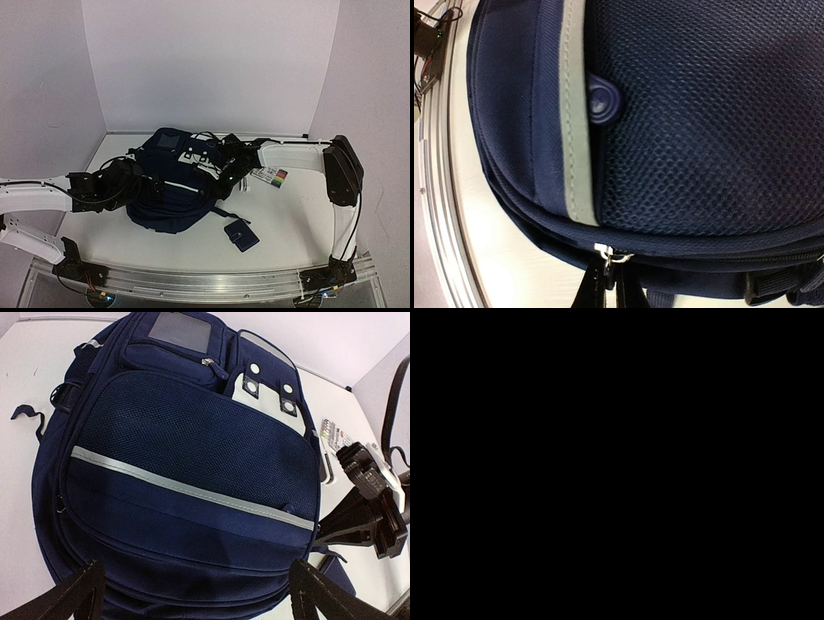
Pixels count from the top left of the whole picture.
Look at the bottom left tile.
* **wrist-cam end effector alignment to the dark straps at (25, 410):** left: 271 mm, up: 48 mm
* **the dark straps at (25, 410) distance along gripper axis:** 205 mm
